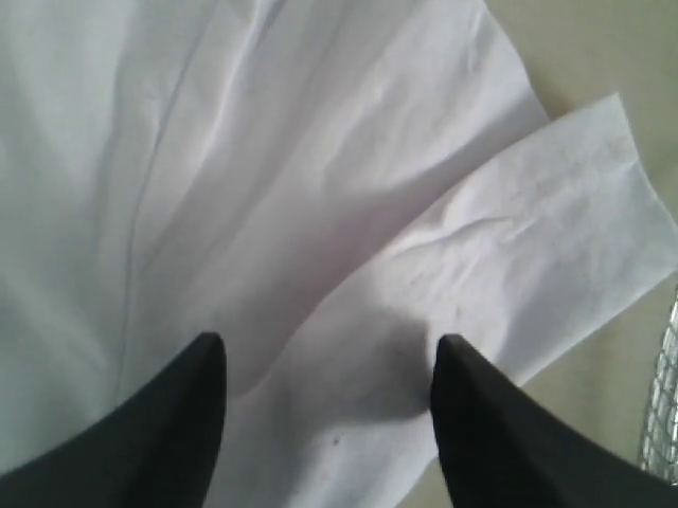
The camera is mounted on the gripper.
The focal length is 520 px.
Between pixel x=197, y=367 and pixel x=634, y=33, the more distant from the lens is pixel x=634, y=33.
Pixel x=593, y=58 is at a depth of 13.6 centimetres.
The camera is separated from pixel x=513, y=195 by 13.6 centimetres.
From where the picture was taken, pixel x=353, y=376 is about 12.7 centimetres away.
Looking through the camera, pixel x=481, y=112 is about 13.5 centimetres away.
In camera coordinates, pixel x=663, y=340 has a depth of 15.0 centimetres.
